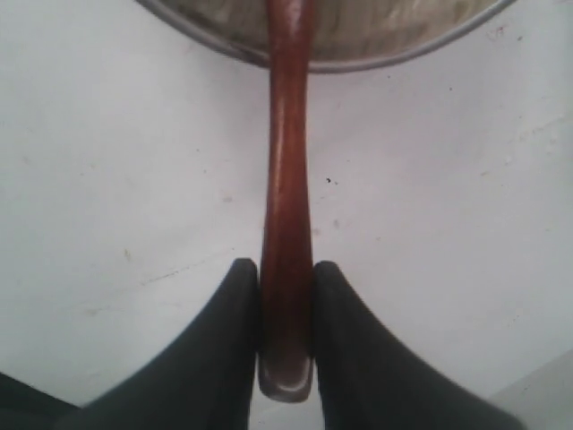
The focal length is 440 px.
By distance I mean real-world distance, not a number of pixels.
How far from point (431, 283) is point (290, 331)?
215 mm

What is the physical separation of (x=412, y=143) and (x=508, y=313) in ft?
0.67

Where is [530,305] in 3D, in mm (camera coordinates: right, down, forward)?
(197, 88, 357)

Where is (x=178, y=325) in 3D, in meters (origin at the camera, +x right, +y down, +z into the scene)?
(-0.058, 0.071, 0.242)

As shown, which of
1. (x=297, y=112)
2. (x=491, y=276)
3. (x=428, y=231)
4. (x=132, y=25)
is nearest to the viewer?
(x=297, y=112)

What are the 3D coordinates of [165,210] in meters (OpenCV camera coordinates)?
(-0.055, 0.007, 0.202)

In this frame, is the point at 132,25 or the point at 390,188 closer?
the point at 132,25

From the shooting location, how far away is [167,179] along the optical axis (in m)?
0.19

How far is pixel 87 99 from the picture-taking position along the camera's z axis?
0.17 m

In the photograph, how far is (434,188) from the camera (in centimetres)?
25.2

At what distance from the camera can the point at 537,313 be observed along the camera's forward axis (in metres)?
0.37

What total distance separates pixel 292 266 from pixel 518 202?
0.23 meters

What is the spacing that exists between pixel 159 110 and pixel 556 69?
7.99 inches

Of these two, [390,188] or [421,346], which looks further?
[421,346]

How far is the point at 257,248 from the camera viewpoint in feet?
0.76

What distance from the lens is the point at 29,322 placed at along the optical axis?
0.21 m

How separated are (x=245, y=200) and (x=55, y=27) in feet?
0.34

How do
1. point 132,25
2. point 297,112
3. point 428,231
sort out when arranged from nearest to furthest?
1. point 297,112
2. point 132,25
3. point 428,231

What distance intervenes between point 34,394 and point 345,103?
21.7 centimetres

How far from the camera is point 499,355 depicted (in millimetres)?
385

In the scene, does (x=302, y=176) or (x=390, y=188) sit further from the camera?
(x=390, y=188)

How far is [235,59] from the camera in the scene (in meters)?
0.17

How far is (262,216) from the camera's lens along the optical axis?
0.728 feet
